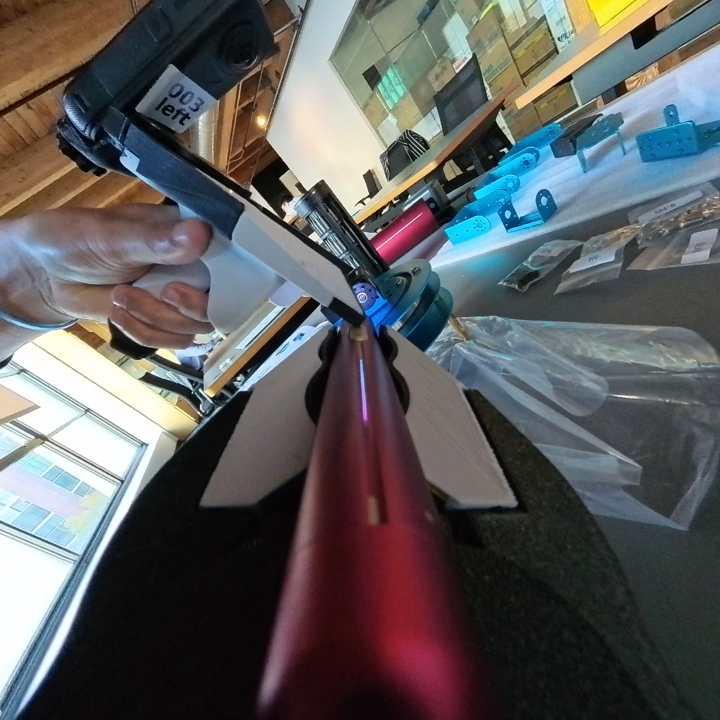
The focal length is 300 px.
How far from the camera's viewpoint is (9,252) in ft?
0.563

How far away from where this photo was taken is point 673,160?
0.756 feet

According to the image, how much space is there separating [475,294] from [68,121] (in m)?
0.302

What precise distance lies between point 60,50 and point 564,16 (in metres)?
4.334

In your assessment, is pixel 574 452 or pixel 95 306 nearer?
pixel 574 452

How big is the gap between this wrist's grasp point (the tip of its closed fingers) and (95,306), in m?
0.159

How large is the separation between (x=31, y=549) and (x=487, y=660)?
3.095 metres

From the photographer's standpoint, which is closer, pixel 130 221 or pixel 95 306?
pixel 130 221

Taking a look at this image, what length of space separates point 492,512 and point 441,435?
2.1cm

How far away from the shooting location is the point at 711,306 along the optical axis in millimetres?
140

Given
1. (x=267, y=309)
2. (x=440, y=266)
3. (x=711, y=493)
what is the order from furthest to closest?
(x=267, y=309) → (x=440, y=266) → (x=711, y=493)

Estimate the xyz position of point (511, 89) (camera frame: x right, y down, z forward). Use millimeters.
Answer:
(778, -1385, 1548)

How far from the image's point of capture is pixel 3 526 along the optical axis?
1.907m

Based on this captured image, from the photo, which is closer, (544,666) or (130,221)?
(544,666)

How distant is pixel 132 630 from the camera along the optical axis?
0.043 metres

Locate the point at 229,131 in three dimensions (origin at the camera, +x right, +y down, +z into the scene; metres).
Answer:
(-2.141, -3.744, 4.948)

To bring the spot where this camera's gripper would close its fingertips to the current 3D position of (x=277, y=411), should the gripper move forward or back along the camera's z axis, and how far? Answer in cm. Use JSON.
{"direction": "back", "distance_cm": 6.6}

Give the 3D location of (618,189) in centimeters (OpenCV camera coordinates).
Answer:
(21.4, -14.1, 25.0)

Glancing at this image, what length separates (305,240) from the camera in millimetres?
164

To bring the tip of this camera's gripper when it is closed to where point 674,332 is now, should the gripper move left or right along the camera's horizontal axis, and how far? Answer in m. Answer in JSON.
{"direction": "right", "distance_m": 0.149}

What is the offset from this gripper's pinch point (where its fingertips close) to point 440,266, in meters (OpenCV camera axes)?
(0.109, -0.111, 0.254)

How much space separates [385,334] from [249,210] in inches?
2.96

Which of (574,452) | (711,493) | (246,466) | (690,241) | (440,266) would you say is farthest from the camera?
(440,266)

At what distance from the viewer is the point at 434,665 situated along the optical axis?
40mm

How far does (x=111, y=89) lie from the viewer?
0.145m

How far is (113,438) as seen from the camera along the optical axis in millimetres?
3881

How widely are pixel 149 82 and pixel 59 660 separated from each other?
0.697 feet
